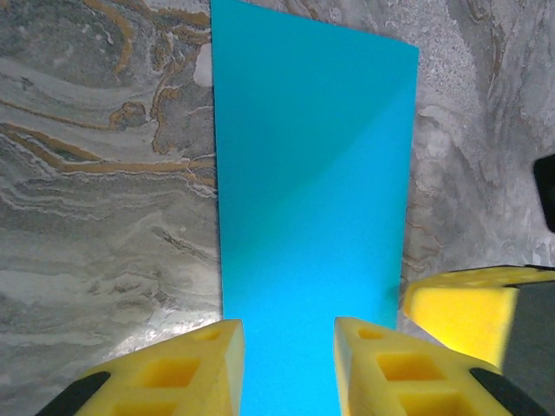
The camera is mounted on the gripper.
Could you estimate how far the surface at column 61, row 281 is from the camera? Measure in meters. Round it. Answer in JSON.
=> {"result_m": 0.09}
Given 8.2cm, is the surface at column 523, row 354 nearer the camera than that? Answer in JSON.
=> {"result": false}
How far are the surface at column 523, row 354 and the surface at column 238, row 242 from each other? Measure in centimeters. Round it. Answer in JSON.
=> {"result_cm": 11}
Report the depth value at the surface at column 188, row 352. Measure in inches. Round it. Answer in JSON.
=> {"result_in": 3}
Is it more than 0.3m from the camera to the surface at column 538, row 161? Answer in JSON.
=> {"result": false}
